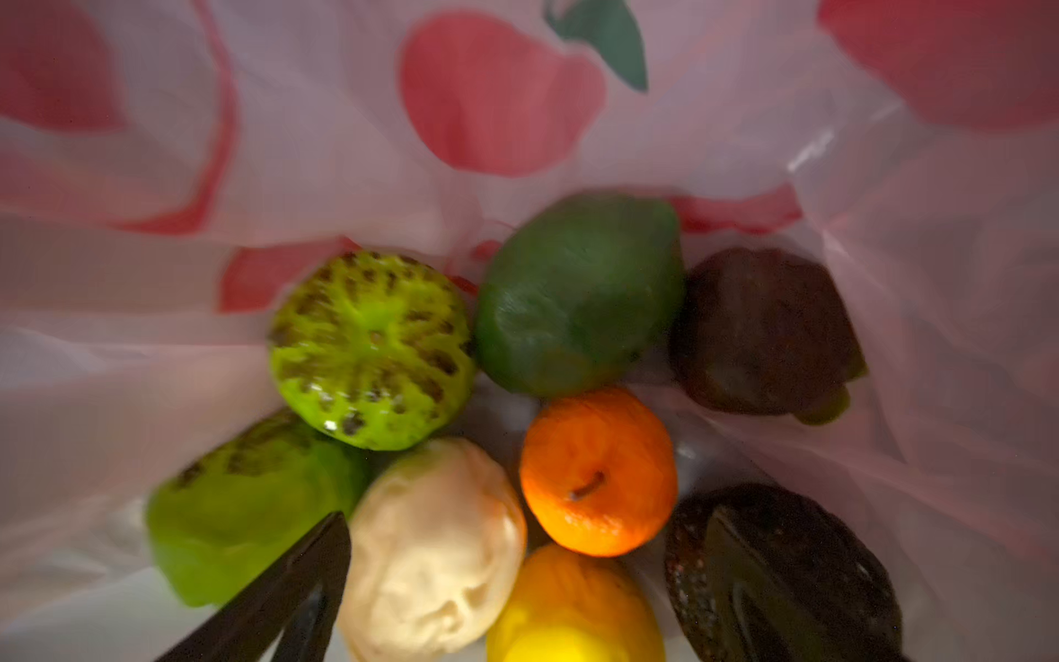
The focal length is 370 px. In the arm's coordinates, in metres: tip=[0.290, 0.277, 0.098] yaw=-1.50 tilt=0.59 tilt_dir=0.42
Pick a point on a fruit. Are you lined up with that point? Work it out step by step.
Fruit: pixel (596, 469)
Going straight down, the gripper lands at: (547, 473)
Gap right in the picture ≈ 0.018 m
Gap up in the picture ≈ 0.003 m
Picture right, in the arm's axes = (cos(yaw), sin(yaw)) = (cos(-1.50), sin(-1.50)) = (0.071, -0.997)
Picture up, in the arm's axes = (-sin(yaw), cos(yaw)) = (0.997, 0.071)
Move = gap right * picture right + gap up * picture up = 0.018 * (0.071, -0.997) + 0.003 * (0.997, 0.071) = (0.004, -0.018) m
Target = tip + move = (0.290, 0.277) + (0.004, -0.018) = (0.294, 0.259) m
Distance to move = sqrt(0.004^2 + (-0.018)^2) = 0.018 m
Lined up (within 0.02 m)? 0.018 < 0.02, so yes
